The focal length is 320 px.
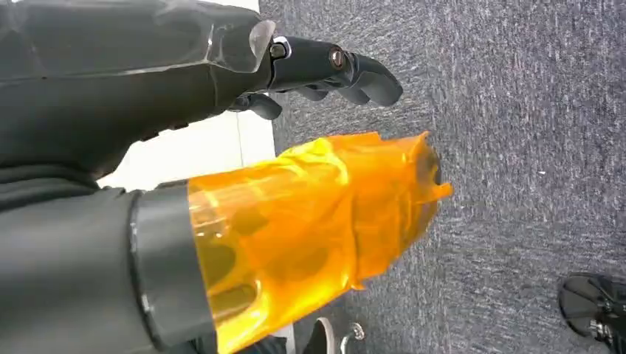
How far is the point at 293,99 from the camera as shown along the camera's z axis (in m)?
0.832

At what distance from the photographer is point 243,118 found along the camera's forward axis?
920mm

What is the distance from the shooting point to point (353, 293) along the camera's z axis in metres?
0.774
